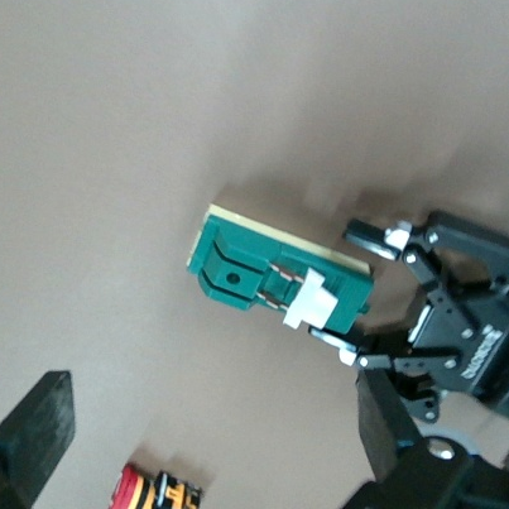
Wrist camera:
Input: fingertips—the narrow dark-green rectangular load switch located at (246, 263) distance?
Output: 13.5 centimetres
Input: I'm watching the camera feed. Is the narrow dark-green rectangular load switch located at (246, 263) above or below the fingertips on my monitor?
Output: above
